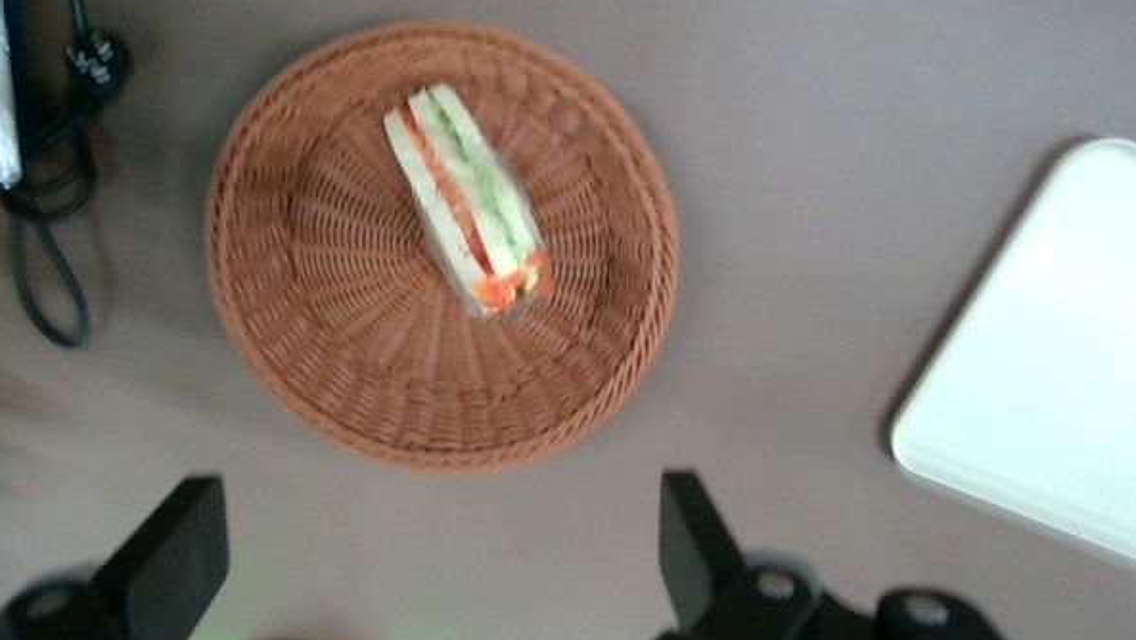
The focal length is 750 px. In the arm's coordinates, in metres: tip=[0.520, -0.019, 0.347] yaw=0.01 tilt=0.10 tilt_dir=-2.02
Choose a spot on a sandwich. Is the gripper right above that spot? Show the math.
Sandwich: pixel (466, 202)
Spot straight below the gripper: (531, 225)
Offset right in the image ≈ -0.036 m
Offset up in the image ≈ 0.009 m
Image right, in the arm's axes = (cos(yaw), sin(yaw)) = (cos(0.01), sin(0.01)) = (1.000, 0.010)
Image up, in the arm's axes = (-sin(yaw), cos(yaw)) = (-0.010, 1.000)
Move = offset right · image right + offset up · image up = -0.036 · (1.000, 0.010) + 0.009 · (-0.010, 1.000) = (-0.036, 0.009) m
Target = tip + move = (0.520, -0.019) + (-0.036, 0.009) = (0.484, -0.010) m
Distance to move = √((-0.036)² + 0.009²) = 0.037 m
Lined up (within 0.02 m)? 0.037 ≥ 0.02, so no
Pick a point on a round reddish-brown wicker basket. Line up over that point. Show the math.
Round reddish-brown wicker basket: pixel (303, 322)
Spot straight below the gripper: (531, 225)
Offset right in the image ≈ -0.163 m
Offset up in the image ≈ -0.092 m
Image right, in the arm's axes = (cos(yaw), sin(yaw)) = (cos(0.01), sin(0.01)) = (1.000, 0.010)
Image up, in the arm's axes = (-sin(yaw), cos(yaw)) = (-0.010, 1.000)
Move = offset right · image right + offset up · image up = -0.163 · (1.000, 0.010) + (-0.092) · (-0.010, 1.000) = (-0.162, -0.094) m
Target = tip + move = (0.520, -0.019) + (-0.162, -0.094) = (0.358, -0.113) m
Distance to move = √((-0.162)² + (-0.094)²) = 0.187 m
Lined up to begin with (within 0.02 m)? 0.187 ≥ 0.02, so no
